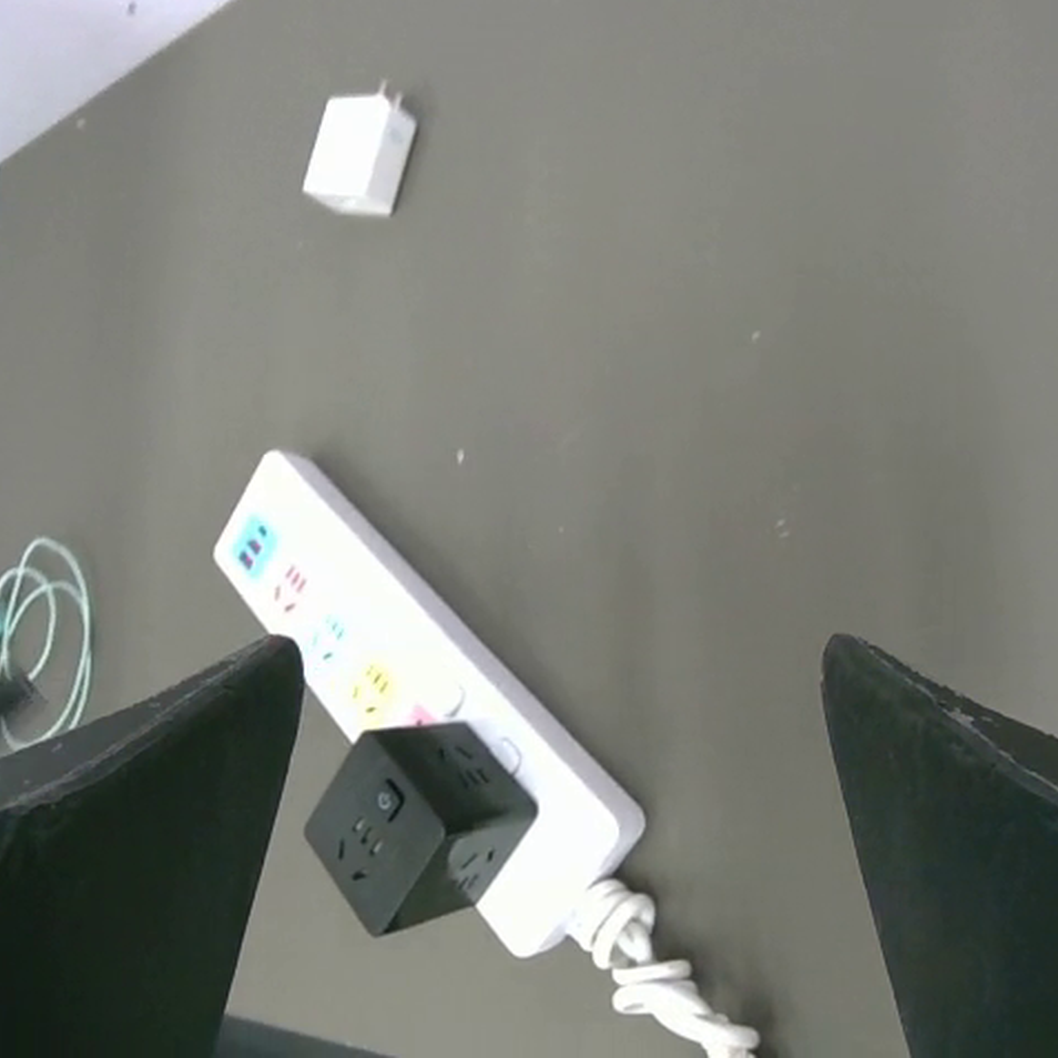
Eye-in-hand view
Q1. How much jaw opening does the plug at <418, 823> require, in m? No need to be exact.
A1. Approx. 0.08m.

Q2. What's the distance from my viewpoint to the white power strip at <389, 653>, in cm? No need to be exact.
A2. Approx. 43cm.

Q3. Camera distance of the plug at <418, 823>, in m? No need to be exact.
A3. Approx. 0.33m.

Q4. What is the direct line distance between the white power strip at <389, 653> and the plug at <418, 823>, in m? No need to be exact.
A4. Approx. 0.12m.

